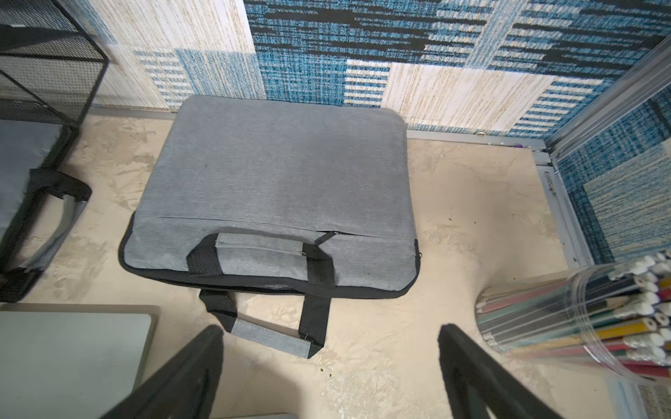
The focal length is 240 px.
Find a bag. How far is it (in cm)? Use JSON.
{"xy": [282, 182], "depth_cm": 36.4}
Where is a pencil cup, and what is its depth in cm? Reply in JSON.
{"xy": [581, 316], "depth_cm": 18.7}
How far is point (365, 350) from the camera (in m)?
0.305
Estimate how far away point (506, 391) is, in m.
0.063
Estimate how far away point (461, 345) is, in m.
0.081
